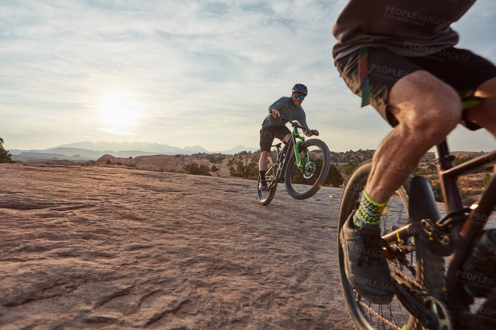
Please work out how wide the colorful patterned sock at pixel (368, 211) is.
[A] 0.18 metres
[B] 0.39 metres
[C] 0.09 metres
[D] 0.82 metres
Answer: C
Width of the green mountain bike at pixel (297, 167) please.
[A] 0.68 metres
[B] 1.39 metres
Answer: A
